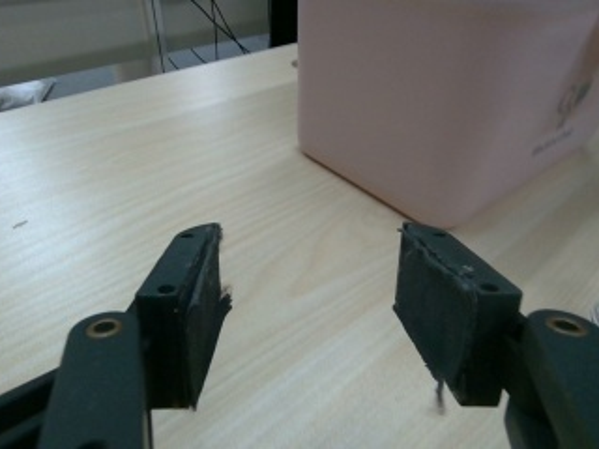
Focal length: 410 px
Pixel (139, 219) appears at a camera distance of 25.6 cm.
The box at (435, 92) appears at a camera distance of 21.4 cm.
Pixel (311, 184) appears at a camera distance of 29.3 cm.
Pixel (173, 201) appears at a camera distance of 27.4 cm.
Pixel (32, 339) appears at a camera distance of 18.1 cm.
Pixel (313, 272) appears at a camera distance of 22.2 cm.
